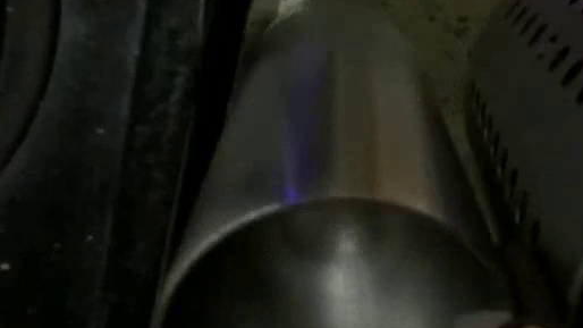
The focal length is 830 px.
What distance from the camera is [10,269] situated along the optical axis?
329mm

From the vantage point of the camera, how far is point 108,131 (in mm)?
303

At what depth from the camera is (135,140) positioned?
0.994ft

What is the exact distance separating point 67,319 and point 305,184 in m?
0.203

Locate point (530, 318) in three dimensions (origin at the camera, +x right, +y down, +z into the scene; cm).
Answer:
(3.9, 2.5, 13.0)

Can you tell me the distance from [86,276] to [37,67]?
3.29 inches

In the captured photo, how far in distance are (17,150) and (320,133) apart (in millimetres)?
159

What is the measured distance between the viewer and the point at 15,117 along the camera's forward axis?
301 mm

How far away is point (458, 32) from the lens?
333mm

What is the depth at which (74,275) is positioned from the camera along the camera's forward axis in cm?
32.8

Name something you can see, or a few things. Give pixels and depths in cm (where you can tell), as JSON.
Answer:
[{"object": "open steel cylinder", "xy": [336, 149]}, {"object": "black stove", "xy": [75, 271], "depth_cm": 32.8}]

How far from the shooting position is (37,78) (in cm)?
29.5

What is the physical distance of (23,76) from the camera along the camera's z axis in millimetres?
295

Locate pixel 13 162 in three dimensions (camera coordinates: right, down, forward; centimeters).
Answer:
(-9.8, 0.0, 31.1)

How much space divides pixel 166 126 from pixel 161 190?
0.026 m
